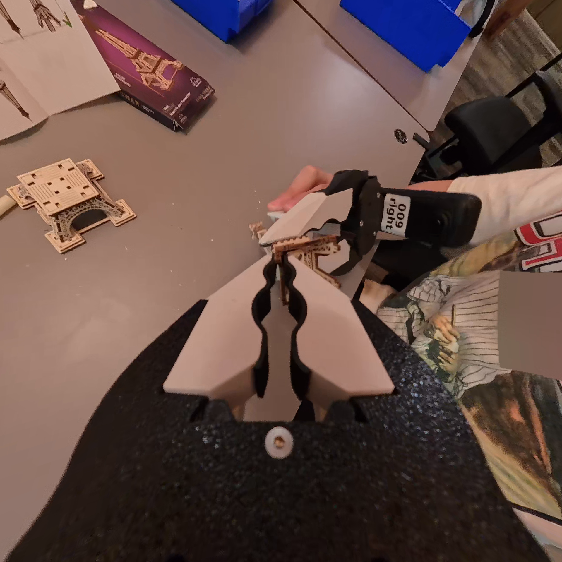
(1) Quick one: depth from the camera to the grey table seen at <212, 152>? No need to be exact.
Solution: 34 centimetres.
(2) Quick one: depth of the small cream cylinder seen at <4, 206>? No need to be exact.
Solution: 24 centimetres.
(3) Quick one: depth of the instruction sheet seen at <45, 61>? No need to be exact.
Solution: 25 centimetres.
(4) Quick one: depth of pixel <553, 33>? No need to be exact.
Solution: 317 centimetres.
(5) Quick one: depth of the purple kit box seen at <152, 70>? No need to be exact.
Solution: 31 centimetres.
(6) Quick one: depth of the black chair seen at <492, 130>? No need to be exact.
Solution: 104 centimetres.
